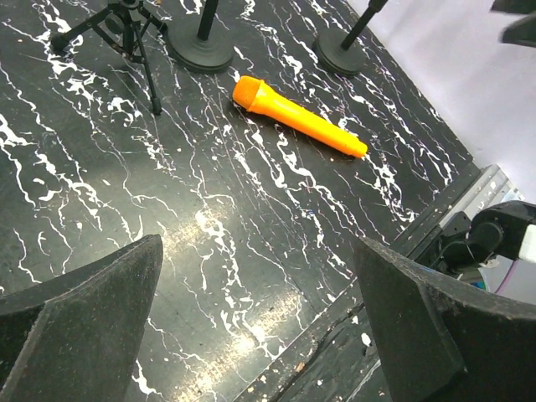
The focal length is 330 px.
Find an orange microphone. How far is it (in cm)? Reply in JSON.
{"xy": [254, 95], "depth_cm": 47.0}
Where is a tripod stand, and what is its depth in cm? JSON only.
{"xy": [121, 16], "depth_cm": 38.0}
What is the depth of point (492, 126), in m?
0.66
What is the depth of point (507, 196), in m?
0.68
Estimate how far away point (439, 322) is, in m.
0.08
